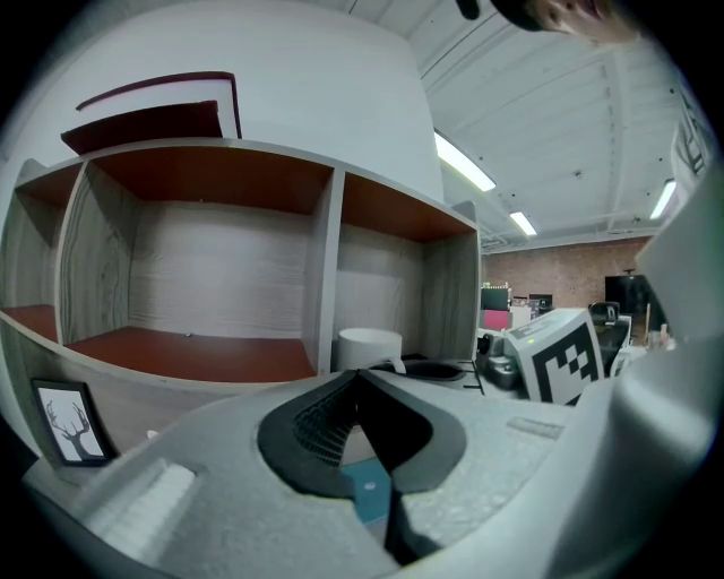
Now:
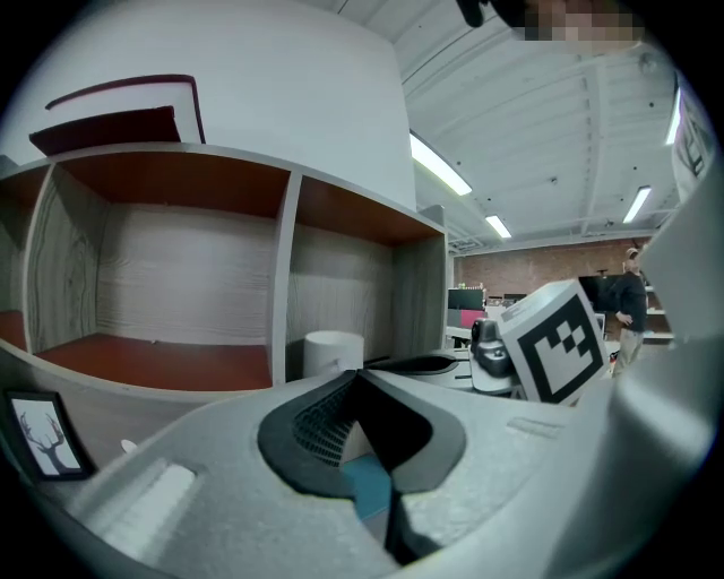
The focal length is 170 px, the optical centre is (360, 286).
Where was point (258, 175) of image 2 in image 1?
[299, 172]
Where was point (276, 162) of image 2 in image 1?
[317, 158]
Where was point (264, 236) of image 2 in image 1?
[300, 233]
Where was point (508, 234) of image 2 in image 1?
[533, 231]
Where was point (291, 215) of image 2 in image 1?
[336, 211]
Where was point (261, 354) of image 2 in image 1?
[299, 348]
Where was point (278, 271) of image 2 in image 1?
[325, 265]
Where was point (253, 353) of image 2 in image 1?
[290, 346]
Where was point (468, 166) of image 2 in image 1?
[491, 161]
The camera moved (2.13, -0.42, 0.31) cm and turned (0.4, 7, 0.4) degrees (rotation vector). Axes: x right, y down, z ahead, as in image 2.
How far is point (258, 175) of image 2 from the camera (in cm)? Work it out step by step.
Same point in image 1: (299, 172)
Lens distortion: too large to triangulate
Depth by eye ≈ 13.8 cm
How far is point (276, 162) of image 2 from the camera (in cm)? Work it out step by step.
Same point in image 1: (317, 158)
Lens distortion: too large to triangulate
Depth by eye ≈ 13.0 cm
